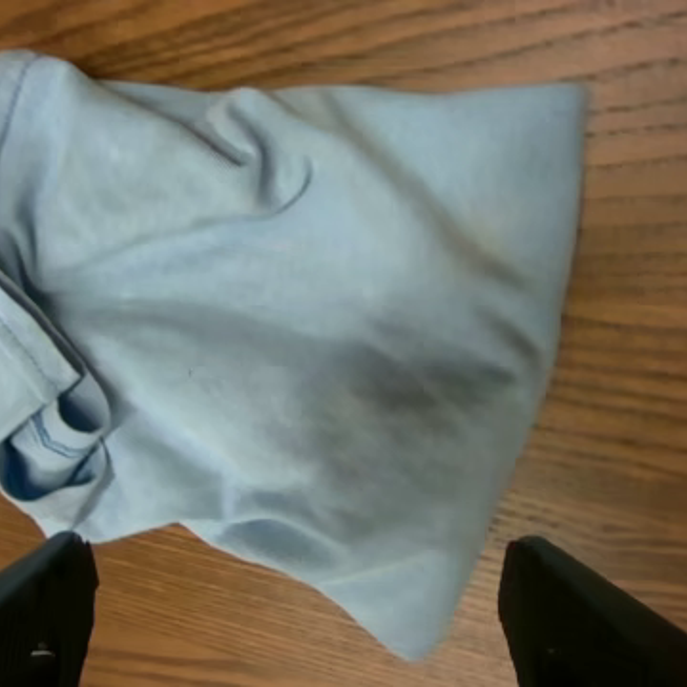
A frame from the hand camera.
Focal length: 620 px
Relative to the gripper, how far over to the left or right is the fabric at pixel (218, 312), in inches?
1.1 in to the left
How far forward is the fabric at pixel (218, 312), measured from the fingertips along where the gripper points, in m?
0.126 m
